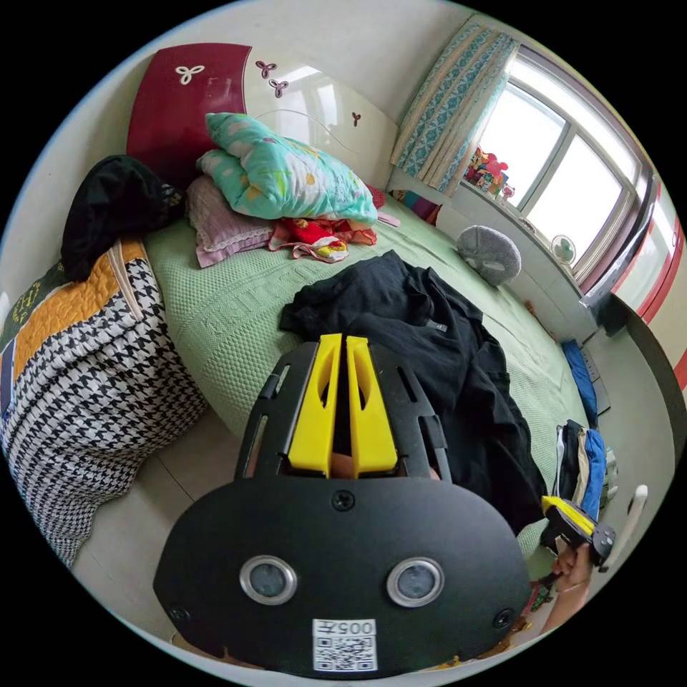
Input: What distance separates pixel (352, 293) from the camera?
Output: 267 mm
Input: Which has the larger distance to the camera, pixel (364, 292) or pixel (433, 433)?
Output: pixel (364, 292)
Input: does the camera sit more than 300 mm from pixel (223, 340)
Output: no
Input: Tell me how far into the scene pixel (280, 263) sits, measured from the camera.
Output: 339 mm
